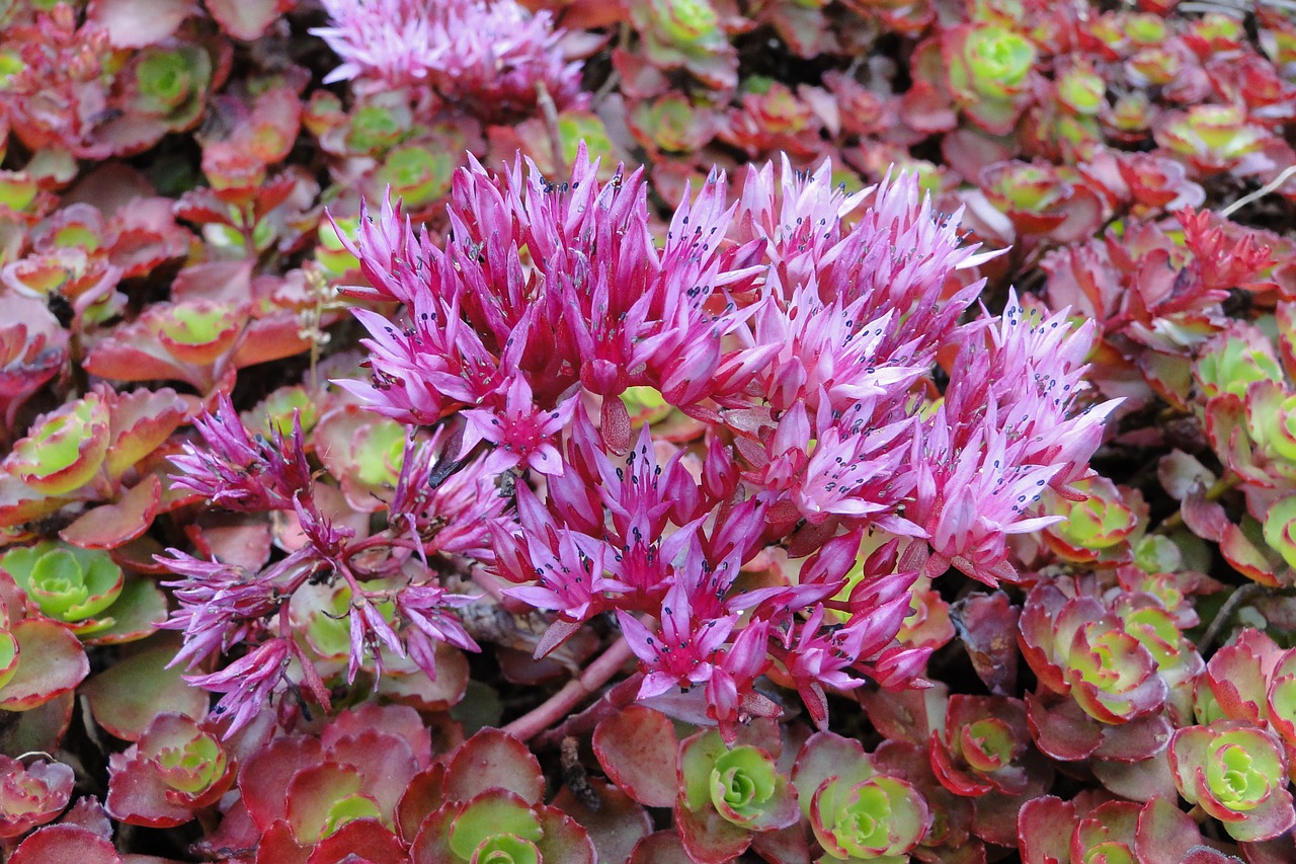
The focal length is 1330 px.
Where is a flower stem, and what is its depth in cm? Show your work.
Position in the image: (572, 693)
Edges: (513, 735), (629, 647)
Size in pixels = √((629 - 513)² + (735 - 647)²) = 146 px
Physical size ≈ 1.8 cm
Depth = focal length × physical size / size in pixels = 1330 × 1.8 / 146 = 16.4 cm
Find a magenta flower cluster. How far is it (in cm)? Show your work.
Position in the image: (768, 406)
Edges: (354, 292), (1054, 521)
Size in pixels = √((1054 - 354)² + (521 - 292)²) = 737 px
Physical size ≈ 7.4 cm
Depth = focal length × physical size / size in pixels = 1330 × 7.4 / 737 = 13.4 cm
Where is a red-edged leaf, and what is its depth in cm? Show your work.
Position in the image: (143, 691)
Edges: (89, 706), (199, 688)
Size in pixels = √((199 - 89)² + (706 - 688)²) = 111 px
Physical size ≈ 1.4 cm
Depth = focal length × physical size / size in pixels = 1330 × 1.4 / 111 = 16.8 cm
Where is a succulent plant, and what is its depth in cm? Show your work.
Position in the image: (857, 802)
Edges: (800, 753), (911, 850)
Size in pixels = √((911 - 800)² + (850 - 753)²) = 147 px
Physical size ≈ 1.7 cm
Depth = focal length × physical size / size in pixels = 1330 × 1.7 / 147 = 15.4 cm
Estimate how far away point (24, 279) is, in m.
0.19
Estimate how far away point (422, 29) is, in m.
0.22
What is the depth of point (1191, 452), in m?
0.20
